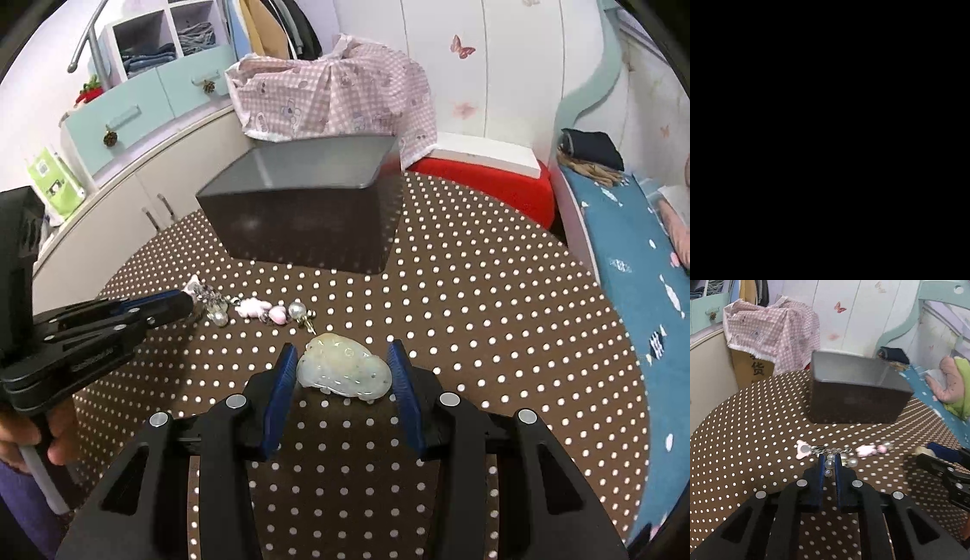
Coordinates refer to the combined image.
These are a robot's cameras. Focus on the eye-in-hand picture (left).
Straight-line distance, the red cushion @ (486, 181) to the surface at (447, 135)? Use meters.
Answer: 0.387 m
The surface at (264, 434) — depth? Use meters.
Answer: 0.068 m
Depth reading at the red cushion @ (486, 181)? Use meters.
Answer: 0.972 m
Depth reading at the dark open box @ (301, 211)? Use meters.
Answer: 0.159 m
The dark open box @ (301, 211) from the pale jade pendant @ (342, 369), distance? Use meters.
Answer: 0.098 m
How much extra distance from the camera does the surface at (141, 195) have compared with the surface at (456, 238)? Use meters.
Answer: 0.429 m
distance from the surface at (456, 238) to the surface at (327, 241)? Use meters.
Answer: 0.100 m
